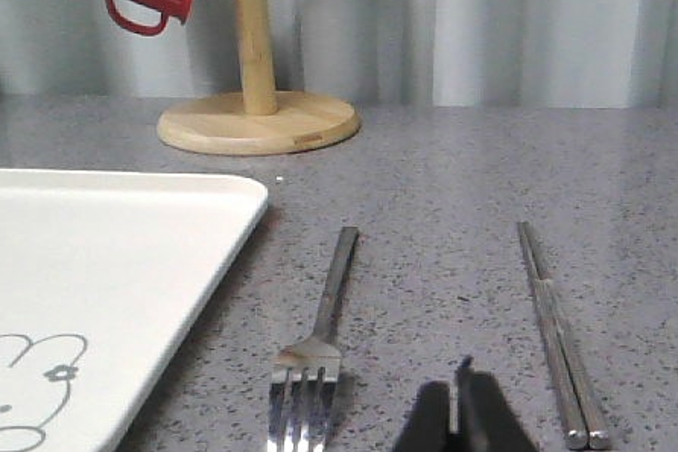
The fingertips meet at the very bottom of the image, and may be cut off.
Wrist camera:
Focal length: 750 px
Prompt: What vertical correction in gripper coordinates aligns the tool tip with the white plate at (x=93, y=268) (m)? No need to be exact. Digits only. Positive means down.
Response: 0.07

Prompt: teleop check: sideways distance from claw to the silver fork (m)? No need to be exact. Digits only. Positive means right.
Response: -0.05

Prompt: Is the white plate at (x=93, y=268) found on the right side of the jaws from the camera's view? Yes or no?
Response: No

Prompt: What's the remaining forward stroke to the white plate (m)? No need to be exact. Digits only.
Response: 0.23

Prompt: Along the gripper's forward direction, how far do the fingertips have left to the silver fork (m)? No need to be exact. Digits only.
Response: 0.14

